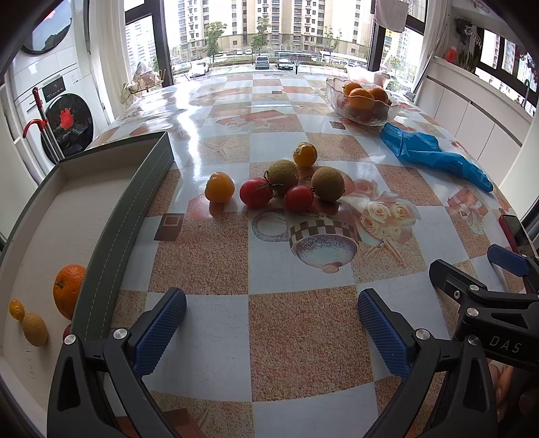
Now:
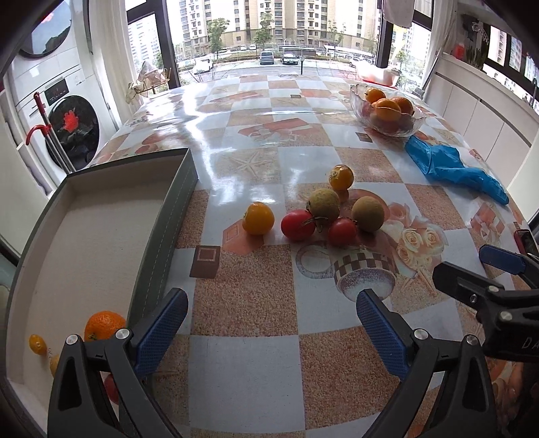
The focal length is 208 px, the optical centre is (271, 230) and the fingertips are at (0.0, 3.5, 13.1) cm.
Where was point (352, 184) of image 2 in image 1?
[316, 161]
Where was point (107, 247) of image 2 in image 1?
[88, 220]
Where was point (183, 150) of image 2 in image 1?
[160, 134]
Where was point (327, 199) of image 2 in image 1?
[283, 168]
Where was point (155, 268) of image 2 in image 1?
[120, 231]
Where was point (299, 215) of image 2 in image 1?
[256, 181]
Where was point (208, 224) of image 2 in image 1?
[176, 196]
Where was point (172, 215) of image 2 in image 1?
[143, 188]
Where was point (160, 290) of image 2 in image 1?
[124, 252]
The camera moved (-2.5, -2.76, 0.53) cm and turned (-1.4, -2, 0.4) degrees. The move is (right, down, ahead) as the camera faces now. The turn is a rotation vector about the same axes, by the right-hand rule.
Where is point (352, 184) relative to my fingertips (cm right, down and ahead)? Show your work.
In image 1: (316, 161)
Lens distortion: small
Corrected for the turn = (316, 161) rotated by (1.4, 2, -0.4) degrees = (324, 154)
Shift in y = 154 - 184 = -30 px
Pixels from centre = 154 - 230 = -76 px
Depth = (focal length * move down - pixels from centre * move ahead) / shift = (208 * (-2.76) - (-76) * 0.53) / (-30) = (-574.08 - (-40.28)) / (-30) = -533.8 / (-30) = 17.8 cm
Right of the camera: about 7.4 cm
Down from the camera: about -4.2 cm
From the fingertips = (right, down, depth) - fingertips = (7.4, -4.2, 17.8) - (0.0, 3.5, 13.1) = (7.4, -7.7, 4.7) cm
Between the fingers? no
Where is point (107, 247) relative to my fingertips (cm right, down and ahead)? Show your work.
In image 1: (88, 220)
Lens distortion: too large to triangulate
Depth by eye: about 14.5 cm
Right of the camera: about -14.8 cm
Down from the camera: about 1.5 cm
From the fingertips = (right, down, depth) - fingertips = (-14.8, 1.5, 14.5) - (0.0, 3.5, 13.1) = (-14.8, -2.0, 1.4) cm
Between the fingers? no
